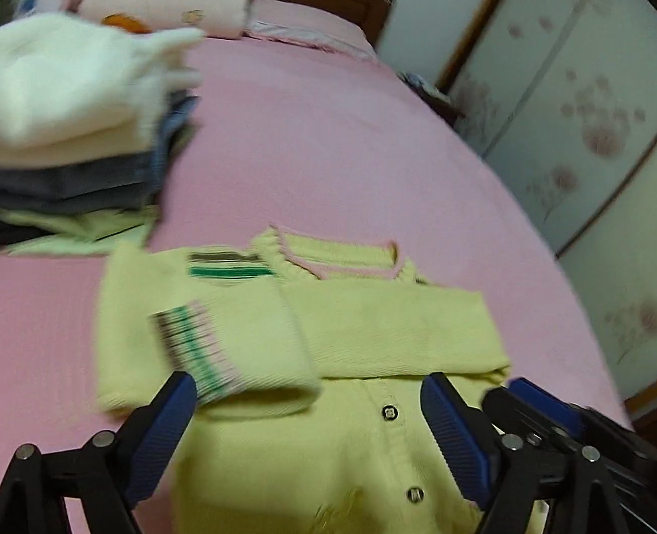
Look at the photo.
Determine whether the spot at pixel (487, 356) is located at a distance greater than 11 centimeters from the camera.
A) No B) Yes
B

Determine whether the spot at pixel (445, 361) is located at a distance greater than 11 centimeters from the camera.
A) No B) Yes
B

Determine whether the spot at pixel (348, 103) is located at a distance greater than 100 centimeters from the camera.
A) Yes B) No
B

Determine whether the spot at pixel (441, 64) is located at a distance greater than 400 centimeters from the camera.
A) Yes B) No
B

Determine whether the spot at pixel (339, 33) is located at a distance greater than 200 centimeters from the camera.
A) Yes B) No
B

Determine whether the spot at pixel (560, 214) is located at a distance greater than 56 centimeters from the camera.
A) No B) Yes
B

